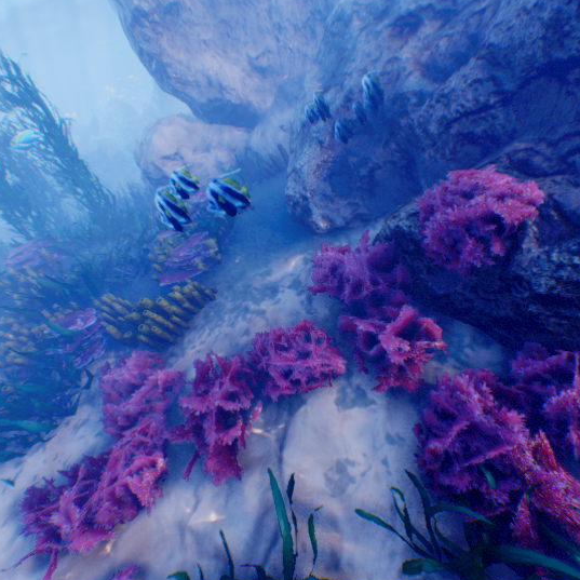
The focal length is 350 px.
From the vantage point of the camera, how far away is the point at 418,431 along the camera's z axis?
12.1 feet

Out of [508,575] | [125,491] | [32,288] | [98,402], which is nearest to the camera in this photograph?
[508,575]

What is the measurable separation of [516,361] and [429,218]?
1.82m

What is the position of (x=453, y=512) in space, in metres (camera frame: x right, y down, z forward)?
(1.44, 1.96, 2.93)

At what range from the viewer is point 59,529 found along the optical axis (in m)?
4.05

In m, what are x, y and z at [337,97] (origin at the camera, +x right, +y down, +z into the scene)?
(1.05, -4.16, 7.57)

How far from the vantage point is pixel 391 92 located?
6.65 metres

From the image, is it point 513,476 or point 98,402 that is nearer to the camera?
point 513,476

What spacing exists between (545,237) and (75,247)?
11052 mm

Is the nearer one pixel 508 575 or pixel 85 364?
pixel 508 575

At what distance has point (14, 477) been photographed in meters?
5.54

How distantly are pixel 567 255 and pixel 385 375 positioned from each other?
2.24 metres

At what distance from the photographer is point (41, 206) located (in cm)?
1264

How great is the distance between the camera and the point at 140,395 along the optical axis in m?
5.38

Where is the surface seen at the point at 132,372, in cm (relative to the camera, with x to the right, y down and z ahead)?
(-264, 139, 591)

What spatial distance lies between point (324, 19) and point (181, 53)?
449cm

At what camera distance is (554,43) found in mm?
4496

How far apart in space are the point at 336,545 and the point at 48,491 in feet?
13.0

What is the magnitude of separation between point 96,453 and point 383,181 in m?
6.85

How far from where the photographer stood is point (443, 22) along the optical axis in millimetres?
6614

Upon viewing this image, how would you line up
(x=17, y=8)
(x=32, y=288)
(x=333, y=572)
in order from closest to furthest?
(x=333, y=572)
(x=32, y=288)
(x=17, y=8)

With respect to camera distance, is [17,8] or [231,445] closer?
[231,445]

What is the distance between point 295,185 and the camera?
24.7 feet
